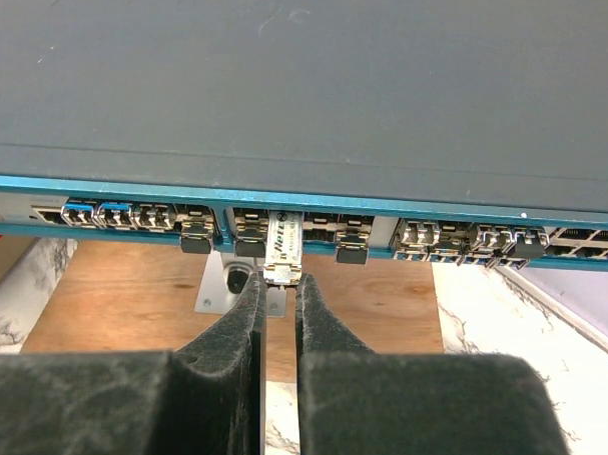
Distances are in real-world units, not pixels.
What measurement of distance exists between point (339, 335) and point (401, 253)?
0.08m

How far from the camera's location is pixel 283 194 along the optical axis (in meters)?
0.15

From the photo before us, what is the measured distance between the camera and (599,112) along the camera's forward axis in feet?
0.57

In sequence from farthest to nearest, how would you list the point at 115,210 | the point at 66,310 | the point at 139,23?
the point at 66,310, the point at 139,23, the point at 115,210

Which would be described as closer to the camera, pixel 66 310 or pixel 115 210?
pixel 115 210

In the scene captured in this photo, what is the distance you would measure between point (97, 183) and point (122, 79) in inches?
2.38

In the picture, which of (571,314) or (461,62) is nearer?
(461,62)

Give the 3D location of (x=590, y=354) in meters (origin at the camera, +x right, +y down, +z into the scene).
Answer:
(0.311, 0.138, 0.418)

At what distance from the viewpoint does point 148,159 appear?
155 mm

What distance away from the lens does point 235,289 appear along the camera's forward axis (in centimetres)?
40.7

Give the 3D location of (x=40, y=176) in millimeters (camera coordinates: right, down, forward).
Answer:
(-101, -20, 150)

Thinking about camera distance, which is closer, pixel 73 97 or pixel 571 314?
pixel 73 97

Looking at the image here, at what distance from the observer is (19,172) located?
15.1cm

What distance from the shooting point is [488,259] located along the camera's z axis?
0.16 meters

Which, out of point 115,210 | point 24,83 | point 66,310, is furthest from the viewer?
point 66,310

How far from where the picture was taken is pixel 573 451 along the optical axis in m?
0.03

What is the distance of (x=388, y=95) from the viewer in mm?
176

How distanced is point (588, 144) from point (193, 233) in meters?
0.17

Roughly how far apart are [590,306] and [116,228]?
1.626 ft

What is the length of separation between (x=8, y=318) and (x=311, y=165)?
1.509 ft

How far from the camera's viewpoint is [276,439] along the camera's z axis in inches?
14.32

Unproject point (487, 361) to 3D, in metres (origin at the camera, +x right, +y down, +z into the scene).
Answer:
(0.016, 0.012, 0.034)

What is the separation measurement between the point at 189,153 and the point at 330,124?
0.193 ft
